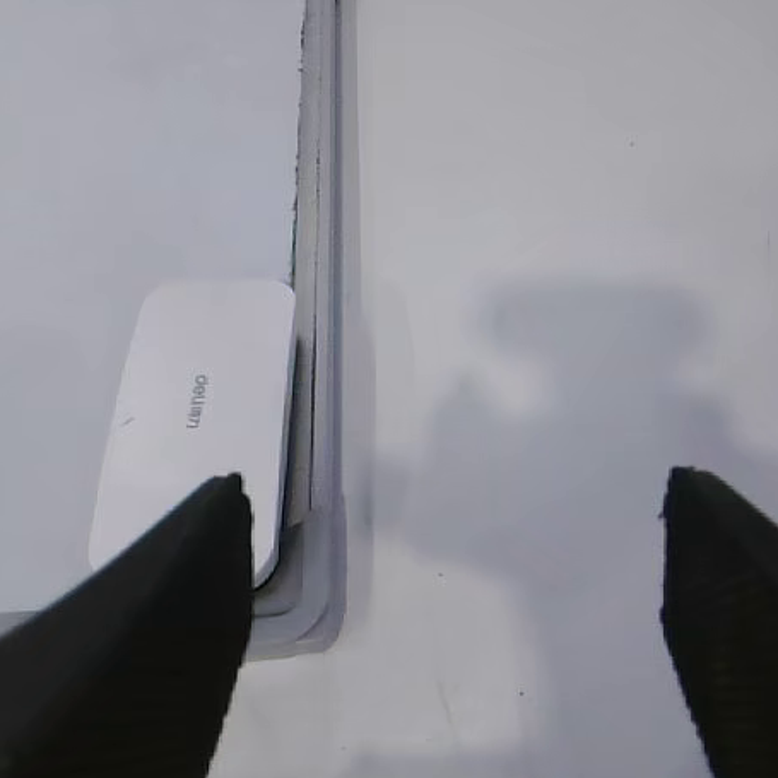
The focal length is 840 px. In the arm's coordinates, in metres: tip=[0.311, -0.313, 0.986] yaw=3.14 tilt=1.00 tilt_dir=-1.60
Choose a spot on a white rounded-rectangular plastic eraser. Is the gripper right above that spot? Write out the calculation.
White rounded-rectangular plastic eraser: pixel (195, 423)
Spot straight below the gripper: (428, 733)
Gap right in the image ≈ -0.080 m
Gap up in the image ≈ 0.093 m
Image right, in the arm's axes = (cos(yaw), sin(yaw)) = (cos(3.14), sin(3.14)) = (-1.000, 0.002)
Image up, in the arm's axes = (-sin(yaw), cos(yaw)) = (-0.002, -1.000)
Move = gap right × image right + gap up × image up = -0.080 × (-1.000, 0.002) + 0.093 × (-0.002, -1.000) = (0.080, -0.093) m
Target = tip + move = (0.311, -0.313) + (0.080, -0.093) = (0.391, -0.406) m
Distance to move = √(0.080² + (-0.093)²) = 0.123 m
Lined up (within 0.02 m)? 0.123 ≥ 0.02, so no
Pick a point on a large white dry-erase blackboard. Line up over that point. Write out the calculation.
Large white dry-erase blackboard: pixel (82, 178)
Spot straight below the gripper: (428, 733)
Gap right in the image ≈ -0.171 m
Gap up in the image ≈ 0.259 m
Image right, in the arm's axes = (cos(yaw), sin(yaw)) = (cos(3.14), sin(3.14)) = (-1.000, 0.002)
Image up, in the arm's axes = (-sin(yaw), cos(yaw)) = (-0.002, -1.000)
Move = gap right × image right + gap up × image up = -0.171 × (-1.000, 0.002) + 0.259 × (-0.002, -1.000) = (0.170, -0.259) m
Target = tip + move = (0.311, -0.313) + (0.170, -0.259) = (0.481, -0.572) m
Distance to move = √(0.170² + (-0.259)²) = 0.310 m
Lined up already (within 0.02 m)? 0.310 ≥ 0.02, so no
